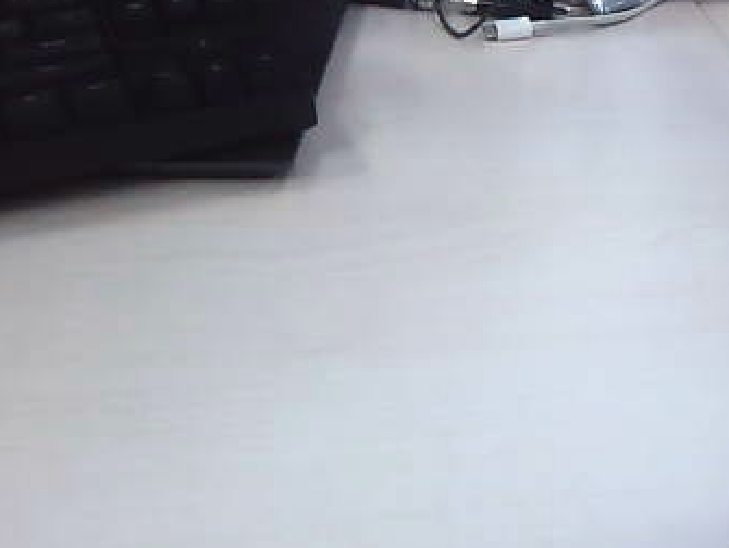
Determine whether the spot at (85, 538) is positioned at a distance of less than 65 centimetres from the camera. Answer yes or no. yes
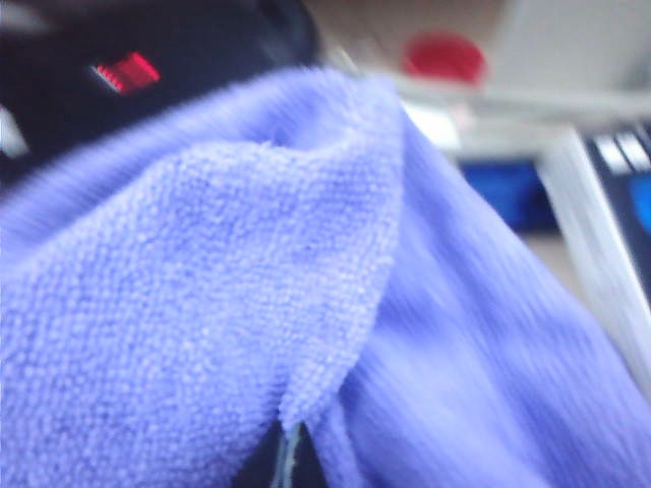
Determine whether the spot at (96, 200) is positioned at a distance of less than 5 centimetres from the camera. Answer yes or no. no
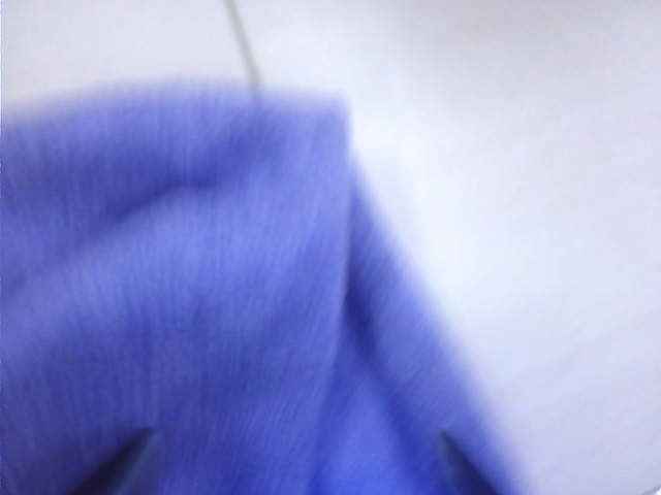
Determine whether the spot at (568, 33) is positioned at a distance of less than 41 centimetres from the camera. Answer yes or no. yes
